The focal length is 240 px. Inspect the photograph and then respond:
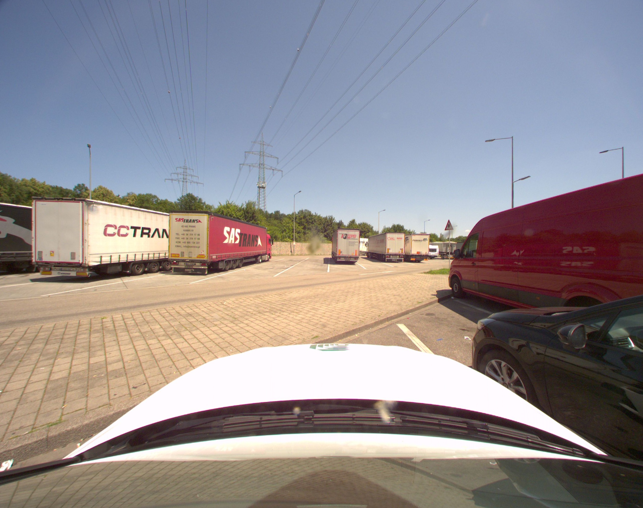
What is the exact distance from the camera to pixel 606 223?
11.3 feet

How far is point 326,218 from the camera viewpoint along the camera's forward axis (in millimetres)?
60282

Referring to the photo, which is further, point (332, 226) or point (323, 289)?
point (332, 226)

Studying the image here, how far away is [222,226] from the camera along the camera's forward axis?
55.4ft

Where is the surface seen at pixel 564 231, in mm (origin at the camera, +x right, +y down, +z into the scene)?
(4079, -360, 4110)

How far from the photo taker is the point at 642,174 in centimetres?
310

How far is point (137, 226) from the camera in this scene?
14331mm

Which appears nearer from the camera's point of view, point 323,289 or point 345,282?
point 323,289

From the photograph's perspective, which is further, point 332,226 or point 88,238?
point 332,226

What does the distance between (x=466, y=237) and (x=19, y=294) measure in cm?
1625

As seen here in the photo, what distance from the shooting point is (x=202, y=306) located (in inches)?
243

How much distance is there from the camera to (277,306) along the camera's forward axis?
638 cm

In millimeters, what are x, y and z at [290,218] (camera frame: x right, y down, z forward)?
(-8109, -7772, 55416)

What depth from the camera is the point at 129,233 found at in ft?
45.5

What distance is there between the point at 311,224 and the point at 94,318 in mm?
53248

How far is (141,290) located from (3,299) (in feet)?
12.3

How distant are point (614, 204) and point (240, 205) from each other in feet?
154

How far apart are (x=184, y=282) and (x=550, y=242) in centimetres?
1432

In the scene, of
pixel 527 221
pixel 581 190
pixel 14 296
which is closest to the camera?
pixel 581 190

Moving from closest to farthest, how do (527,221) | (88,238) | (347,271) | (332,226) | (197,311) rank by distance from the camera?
(527,221) < (197,311) < (88,238) < (347,271) < (332,226)

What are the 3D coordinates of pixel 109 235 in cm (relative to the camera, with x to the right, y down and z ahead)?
(-1136, -87, 1262)

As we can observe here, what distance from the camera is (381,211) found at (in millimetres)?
67923

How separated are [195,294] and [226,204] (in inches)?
1521
